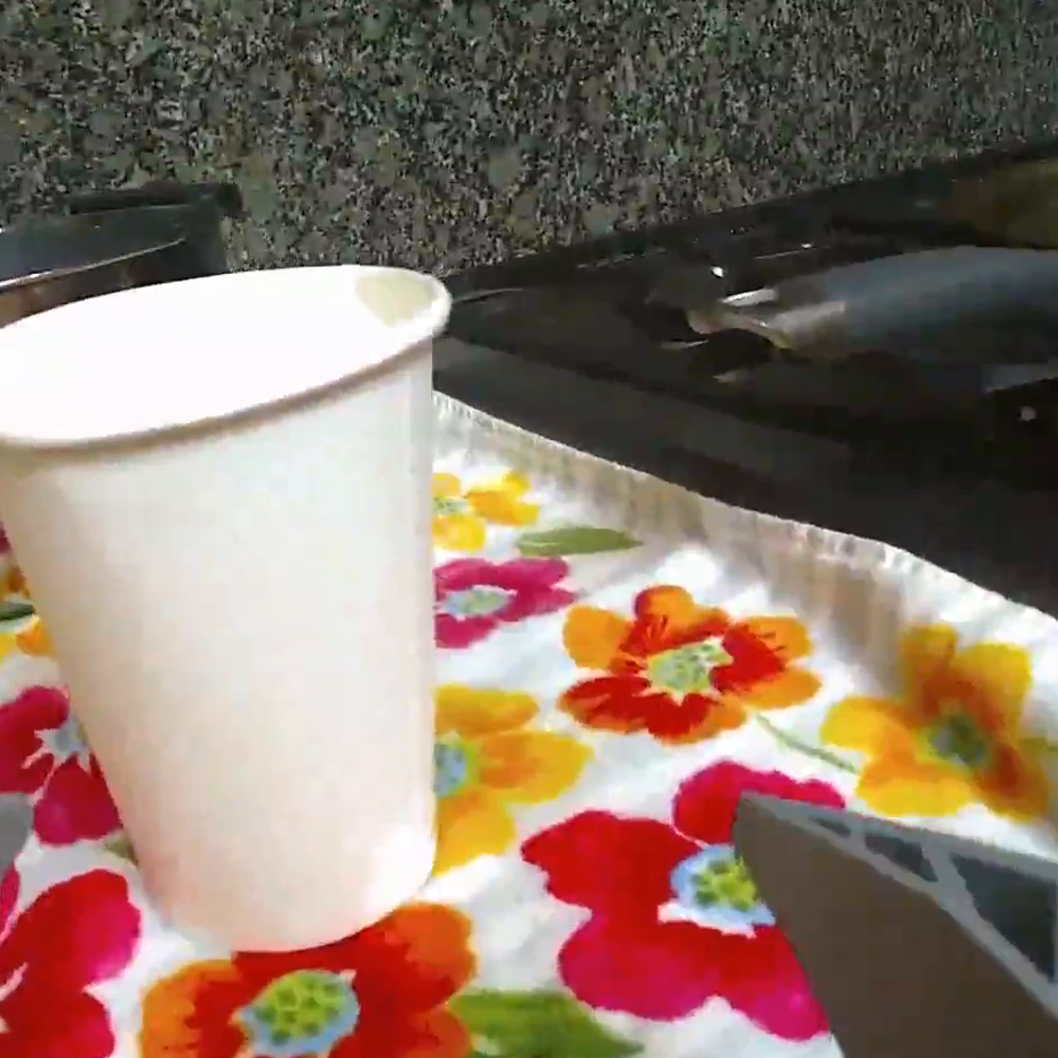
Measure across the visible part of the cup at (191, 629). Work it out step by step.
True size ≈ 12.1 cm
Edge pixels: (191, 281), (191, 932)
Size in the image = 932 − 281 = 651 px
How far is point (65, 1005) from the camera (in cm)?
18.6
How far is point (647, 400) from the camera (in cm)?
40.6
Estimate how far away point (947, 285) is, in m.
0.248
